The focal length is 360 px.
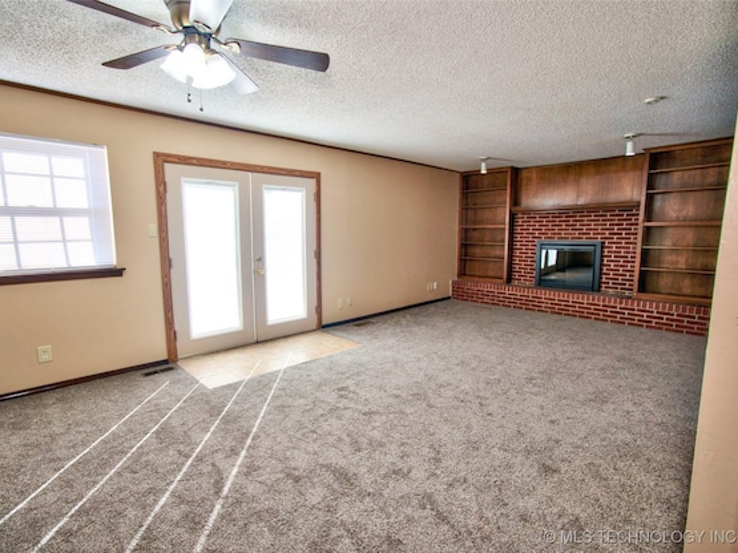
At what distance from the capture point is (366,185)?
5.12 meters

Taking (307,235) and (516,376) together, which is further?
(307,235)

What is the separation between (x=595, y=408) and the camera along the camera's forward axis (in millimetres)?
2674

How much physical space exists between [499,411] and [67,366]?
343 cm

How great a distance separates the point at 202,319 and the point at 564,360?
3658mm

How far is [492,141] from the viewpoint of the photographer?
176 inches

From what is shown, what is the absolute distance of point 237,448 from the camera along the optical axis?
2.12 m

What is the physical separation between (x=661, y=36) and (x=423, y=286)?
4.52 metres

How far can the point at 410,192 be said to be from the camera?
5.83 metres

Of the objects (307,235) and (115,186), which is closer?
(115,186)

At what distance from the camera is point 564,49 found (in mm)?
2223

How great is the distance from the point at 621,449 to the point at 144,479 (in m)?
2.66

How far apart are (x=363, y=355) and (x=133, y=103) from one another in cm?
308

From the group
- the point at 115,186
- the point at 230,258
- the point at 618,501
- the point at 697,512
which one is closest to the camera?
the point at 697,512

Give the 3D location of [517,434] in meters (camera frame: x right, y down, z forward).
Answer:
(0.93, 0.99, 2.33)

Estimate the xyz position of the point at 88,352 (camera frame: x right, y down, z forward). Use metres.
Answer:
(-2.39, 0.65, 3.00)

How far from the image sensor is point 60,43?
6.62 ft

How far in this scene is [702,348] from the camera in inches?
160

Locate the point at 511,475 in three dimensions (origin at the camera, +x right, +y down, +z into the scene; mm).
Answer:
(738, 1039, 1943)

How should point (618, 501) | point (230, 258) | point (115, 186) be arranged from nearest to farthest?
point (618, 501), point (115, 186), point (230, 258)

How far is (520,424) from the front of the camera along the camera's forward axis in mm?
2443

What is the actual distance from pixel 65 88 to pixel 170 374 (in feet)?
7.94

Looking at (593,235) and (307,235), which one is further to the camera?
(593,235)
